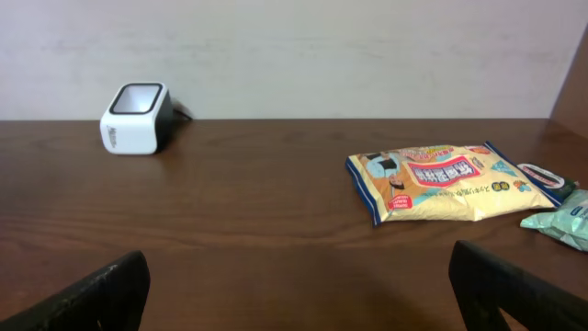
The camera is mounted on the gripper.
In the camera image, which way should you not move to go from the pale green packet @ (562, 224) toward the white barcode scanner, right or left?
right
Looking from the camera, where would a wedge on the pale green packet @ (562, 224) stop it from drifting sideways into the white barcode scanner, left or right?
left
Which side of the frame should the arm head for if it wants to touch the yellow snack packet @ (444, 182): right or left?
right
Right or left: which direction should I push the yellow snack packet @ (444, 182) to widen its gap from the photo's centre line?
right
Suppose the gripper picks items starting from the bottom of the frame and working up. Which of the yellow snack packet @ (444, 182) or the white barcode scanner does it pick second?
the white barcode scanner
